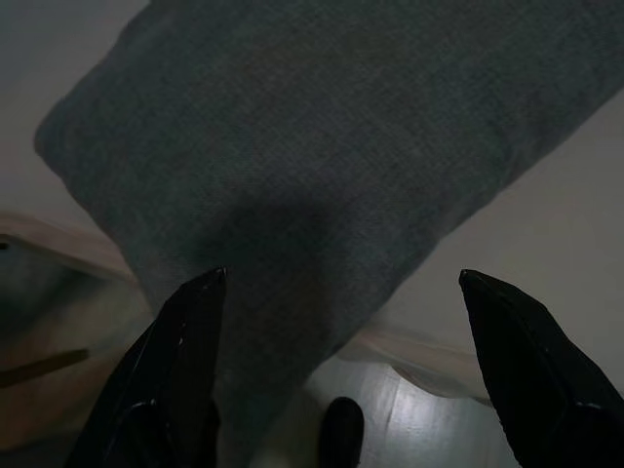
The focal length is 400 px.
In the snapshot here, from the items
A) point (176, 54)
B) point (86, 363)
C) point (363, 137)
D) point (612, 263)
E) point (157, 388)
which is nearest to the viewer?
point (157, 388)

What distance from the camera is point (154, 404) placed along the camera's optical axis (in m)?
0.064

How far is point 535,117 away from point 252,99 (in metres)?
0.122

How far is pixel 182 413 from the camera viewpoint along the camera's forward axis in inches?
2.90

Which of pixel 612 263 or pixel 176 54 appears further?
pixel 612 263

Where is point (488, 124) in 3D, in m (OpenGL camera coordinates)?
(0.074, 0.044, -0.161)

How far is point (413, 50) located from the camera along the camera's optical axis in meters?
0.162

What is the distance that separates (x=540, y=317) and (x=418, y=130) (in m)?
0.093

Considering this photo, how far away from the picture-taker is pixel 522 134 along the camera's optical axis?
17.0cm

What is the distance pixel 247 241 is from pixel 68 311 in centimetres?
97.7

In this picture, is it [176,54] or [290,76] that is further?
[176,54]

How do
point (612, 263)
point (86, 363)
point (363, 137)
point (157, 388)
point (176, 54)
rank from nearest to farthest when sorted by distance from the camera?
point (157, 388) → point (363, 137) → point (176, 54) → point (612, 263) → point (86, 363)

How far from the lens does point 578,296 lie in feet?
0.766

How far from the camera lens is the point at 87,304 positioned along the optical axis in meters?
0.941

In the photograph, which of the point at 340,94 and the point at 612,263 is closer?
the point at 340,94

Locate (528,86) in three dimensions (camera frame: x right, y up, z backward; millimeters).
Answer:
(93, 61, -165)

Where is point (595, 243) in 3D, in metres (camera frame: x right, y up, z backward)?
(0.175, -0.008, -0.240)

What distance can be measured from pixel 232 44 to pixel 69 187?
4.80 inches

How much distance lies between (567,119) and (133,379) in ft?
0.670

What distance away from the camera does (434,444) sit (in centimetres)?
74.4

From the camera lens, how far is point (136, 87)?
0.198 metres

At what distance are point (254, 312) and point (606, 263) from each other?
219 mm

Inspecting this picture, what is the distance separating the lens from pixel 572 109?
0.180 metres
